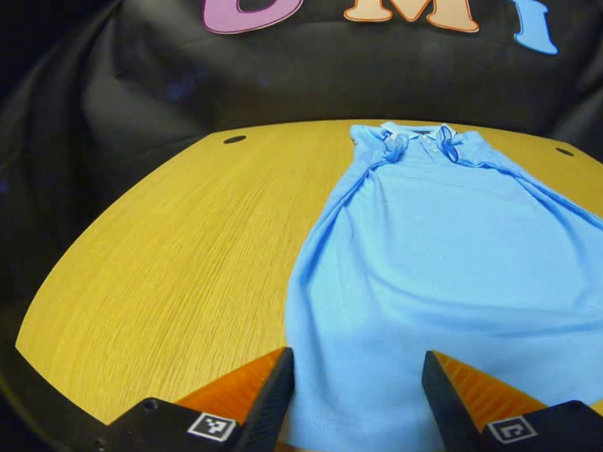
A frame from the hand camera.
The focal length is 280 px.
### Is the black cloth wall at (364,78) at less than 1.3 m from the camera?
Yep.

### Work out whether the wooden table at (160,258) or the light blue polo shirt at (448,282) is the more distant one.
wooden table

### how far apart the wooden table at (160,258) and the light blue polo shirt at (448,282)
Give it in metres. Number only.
0.262

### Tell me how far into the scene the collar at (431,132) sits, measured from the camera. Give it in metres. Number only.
0.470

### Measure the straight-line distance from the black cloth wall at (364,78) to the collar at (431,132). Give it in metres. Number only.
0.244

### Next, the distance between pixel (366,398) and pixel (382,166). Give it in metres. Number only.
0.315

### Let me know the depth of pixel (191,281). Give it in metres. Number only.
0.216

